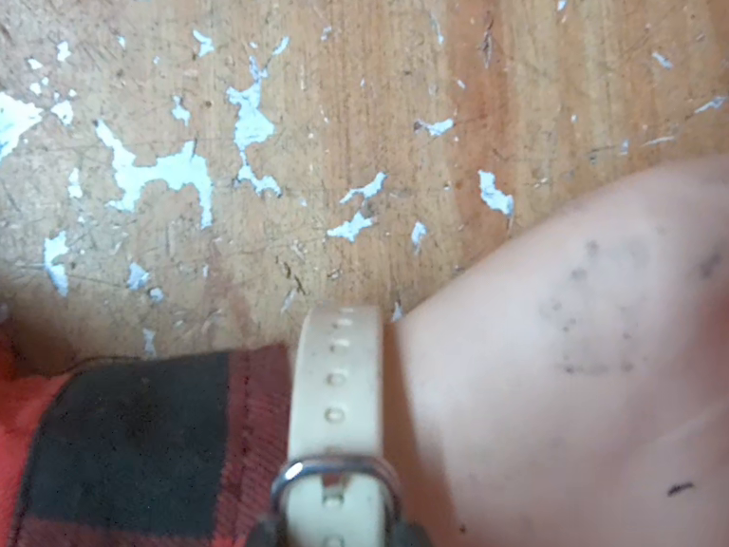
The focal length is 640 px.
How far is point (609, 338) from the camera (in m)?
0.11
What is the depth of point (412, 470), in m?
0.11
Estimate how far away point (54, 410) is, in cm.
10.6
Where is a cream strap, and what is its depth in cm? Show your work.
Location: (337, 483)
Opposite edges: (273, 493), (399, 493)
Size in the image = 399 - 273 = 126 px
Real size: about 1.8 cm
Distance from the camera = focal length * real size / size in the image = 640 * 1.8 / 126 = 9.1 cm
